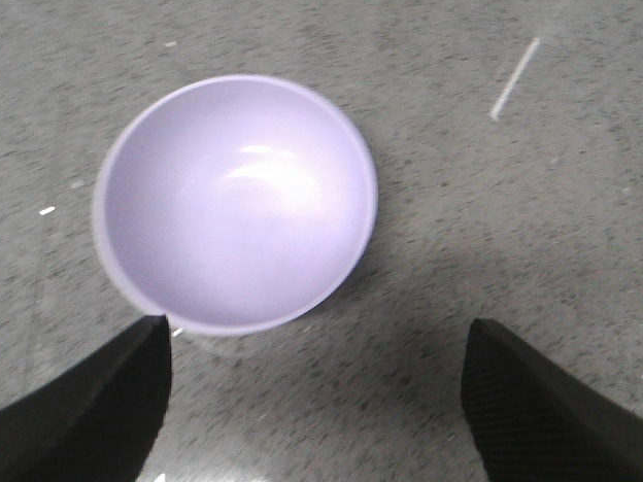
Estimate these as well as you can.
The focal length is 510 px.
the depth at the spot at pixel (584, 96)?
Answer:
about 0.339 meters
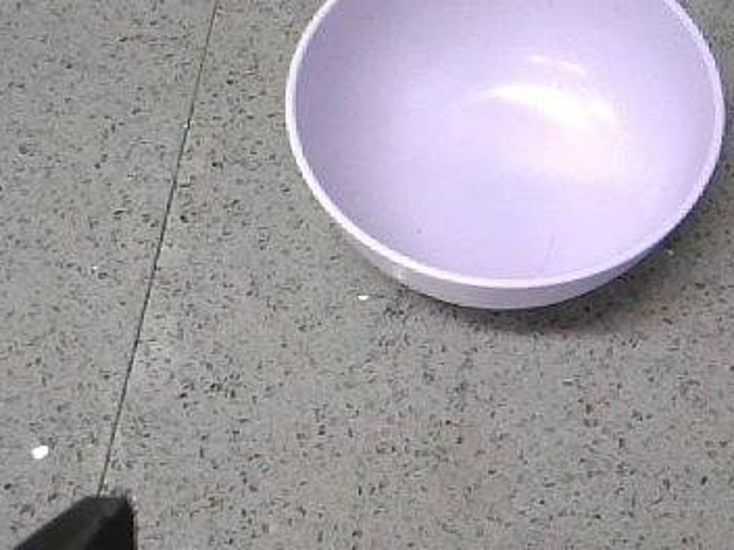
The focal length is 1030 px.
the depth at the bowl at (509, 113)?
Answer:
about 0.364 meters
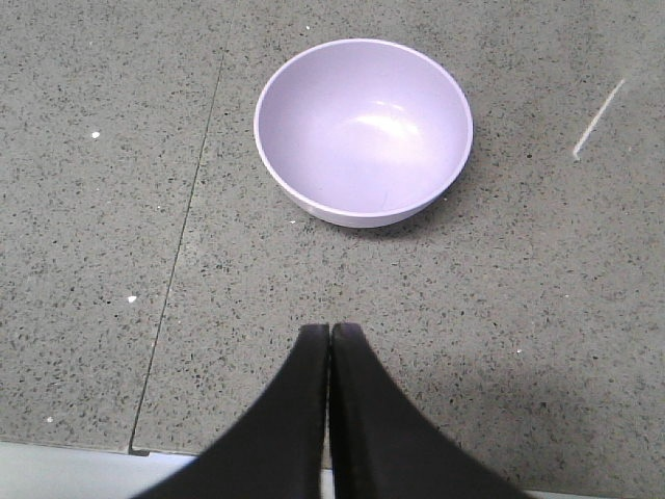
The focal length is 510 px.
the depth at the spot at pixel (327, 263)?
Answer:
about 0.334 meters
